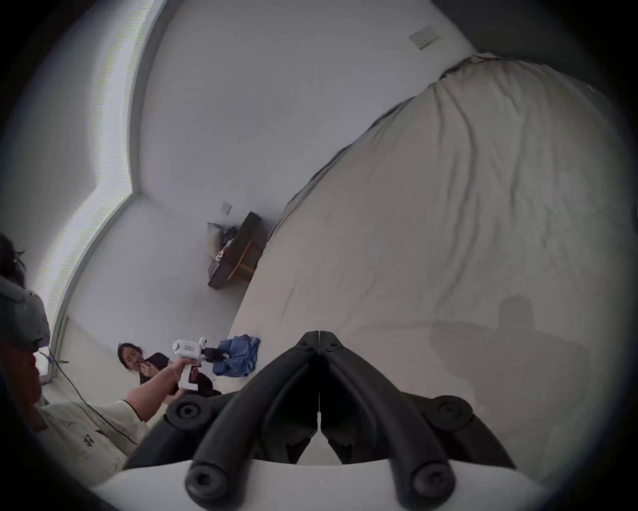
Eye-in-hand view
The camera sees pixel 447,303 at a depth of 0.23 m.
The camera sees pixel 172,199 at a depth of 1.77 m.
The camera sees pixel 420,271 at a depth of 0.30 m.
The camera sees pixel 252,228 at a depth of 1.74 m.
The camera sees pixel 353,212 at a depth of 0.59 m.
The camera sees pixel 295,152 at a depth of 1.24 m.
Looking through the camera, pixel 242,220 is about 1.94 m away.
